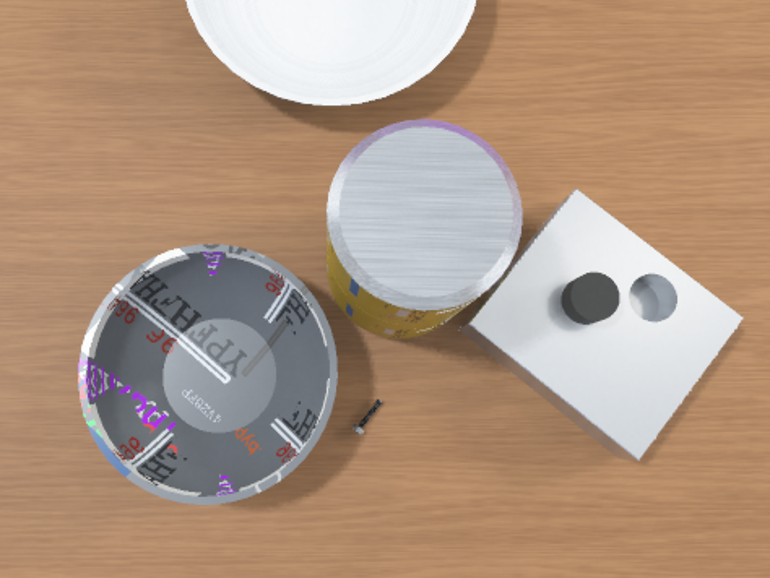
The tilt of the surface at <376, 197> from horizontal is 0°.
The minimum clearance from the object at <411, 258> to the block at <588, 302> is 0.6 cm.
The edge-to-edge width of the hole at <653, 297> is 2.1 cm.
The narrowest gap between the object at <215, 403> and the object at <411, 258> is 0.9 cm.
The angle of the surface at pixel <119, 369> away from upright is 35°.
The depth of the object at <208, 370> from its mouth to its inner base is 3.9 cm.
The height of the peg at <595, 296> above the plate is 1.6 cm.
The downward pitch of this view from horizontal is 81°.
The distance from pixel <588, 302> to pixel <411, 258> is 11.1 cm.
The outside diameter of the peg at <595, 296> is 2.0 cm.
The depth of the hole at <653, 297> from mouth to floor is 2.2 cm.
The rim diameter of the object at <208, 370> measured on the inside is 9.8 cm.
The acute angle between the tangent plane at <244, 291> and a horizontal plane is 49°.
